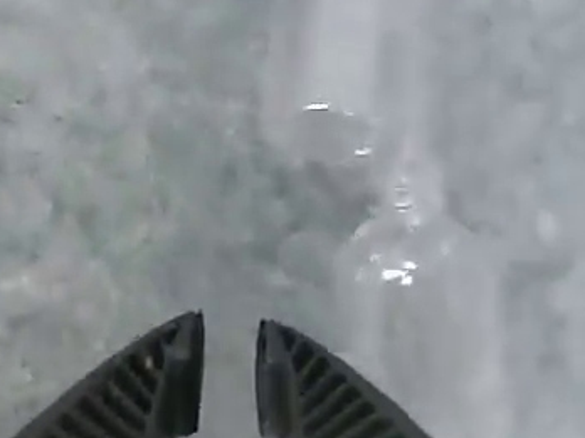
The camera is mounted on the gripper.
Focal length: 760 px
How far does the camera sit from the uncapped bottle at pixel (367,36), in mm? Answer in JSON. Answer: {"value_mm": 220}
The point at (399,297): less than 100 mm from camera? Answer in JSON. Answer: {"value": false}
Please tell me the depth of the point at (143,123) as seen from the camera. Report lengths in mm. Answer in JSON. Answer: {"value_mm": 194}
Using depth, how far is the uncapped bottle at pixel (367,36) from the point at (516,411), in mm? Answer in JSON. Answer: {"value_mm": 115}
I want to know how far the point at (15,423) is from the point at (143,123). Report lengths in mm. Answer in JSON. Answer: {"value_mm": 78}
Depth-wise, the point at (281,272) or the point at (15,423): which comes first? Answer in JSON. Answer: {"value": "point at (15,423)"}
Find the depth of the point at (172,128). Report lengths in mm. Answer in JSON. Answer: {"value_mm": 196}
